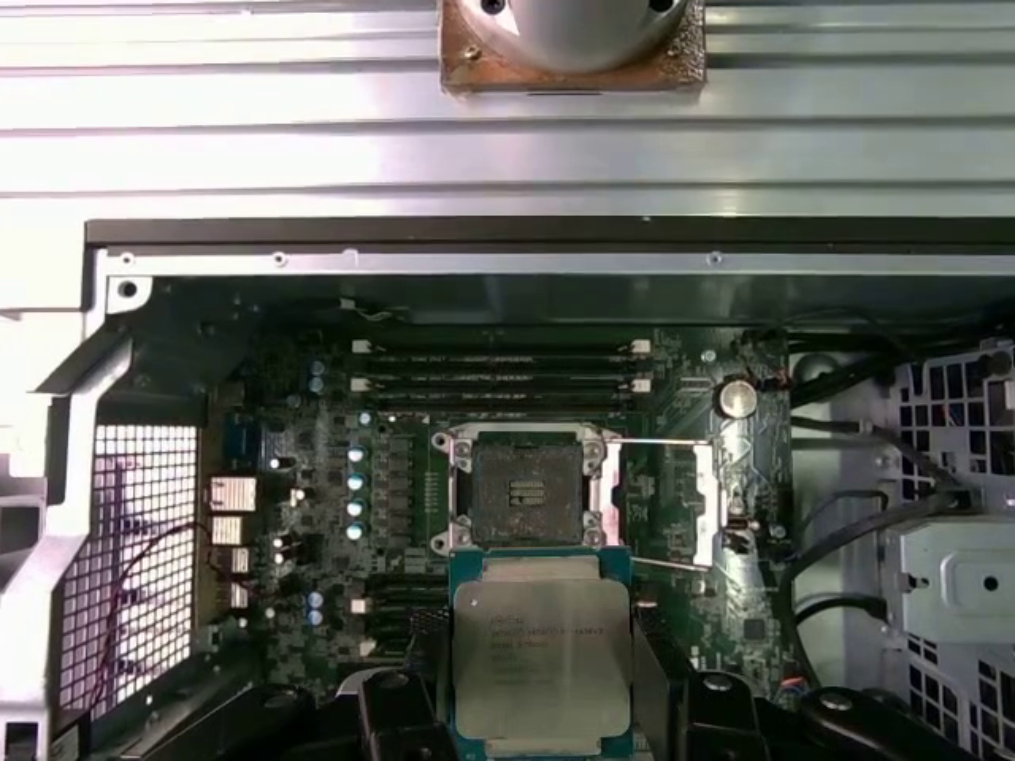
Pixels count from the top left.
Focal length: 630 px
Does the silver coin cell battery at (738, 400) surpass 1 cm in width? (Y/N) Y
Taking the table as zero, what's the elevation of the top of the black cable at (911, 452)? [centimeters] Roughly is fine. It reaches 5 cm.
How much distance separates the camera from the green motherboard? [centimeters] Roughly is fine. 33 cm from the camera.
